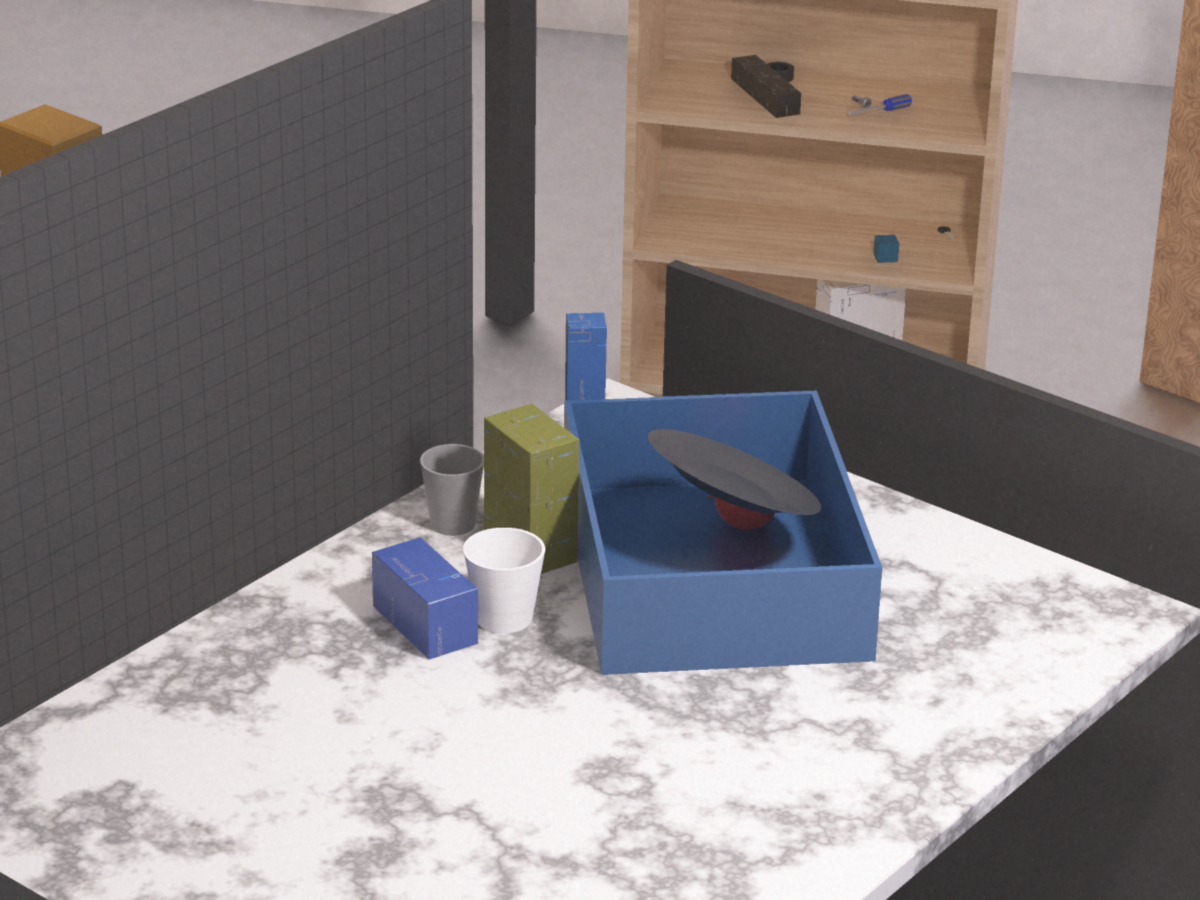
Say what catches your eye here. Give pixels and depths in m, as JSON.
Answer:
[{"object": "cup", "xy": [504, 576], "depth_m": 3.280}, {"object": "box", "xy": [425, 598], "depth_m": 3.253}]

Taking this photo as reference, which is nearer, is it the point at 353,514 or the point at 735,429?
the point at 735,429

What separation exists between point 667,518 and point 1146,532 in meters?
0.567

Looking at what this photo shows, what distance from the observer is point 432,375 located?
3.957 m

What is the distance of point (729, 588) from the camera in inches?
126.97

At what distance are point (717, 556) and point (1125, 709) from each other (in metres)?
0.586

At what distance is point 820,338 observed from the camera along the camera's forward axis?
3779 millimetres

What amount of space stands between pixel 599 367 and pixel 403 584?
1.378ft

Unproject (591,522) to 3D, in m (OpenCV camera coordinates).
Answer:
(-0.009, 0.079, 3.306)

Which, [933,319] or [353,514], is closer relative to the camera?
[353,514]

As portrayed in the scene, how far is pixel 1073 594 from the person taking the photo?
11.220ft

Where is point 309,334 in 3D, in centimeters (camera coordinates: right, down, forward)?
(-35.8, -14.2, 372.8)

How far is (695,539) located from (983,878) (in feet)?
2.462

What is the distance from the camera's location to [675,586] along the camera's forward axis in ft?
10.551

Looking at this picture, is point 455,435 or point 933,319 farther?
point 933,319

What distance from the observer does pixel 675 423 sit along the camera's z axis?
11.718 feet

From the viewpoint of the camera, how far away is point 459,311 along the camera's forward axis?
3958 mm

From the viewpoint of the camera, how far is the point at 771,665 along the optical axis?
328.0 centimetres
